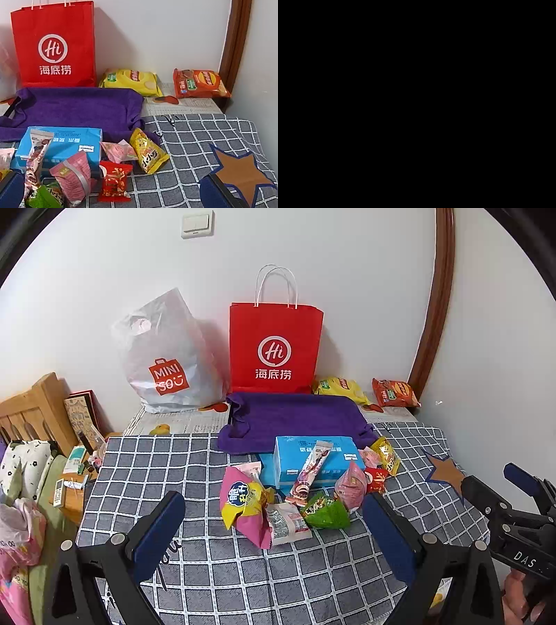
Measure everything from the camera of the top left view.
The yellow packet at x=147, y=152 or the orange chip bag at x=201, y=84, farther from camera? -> The orange chip bag is further.
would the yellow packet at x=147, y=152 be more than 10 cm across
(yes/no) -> no
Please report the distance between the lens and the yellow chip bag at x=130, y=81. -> Its depth is about 62.3 cm.
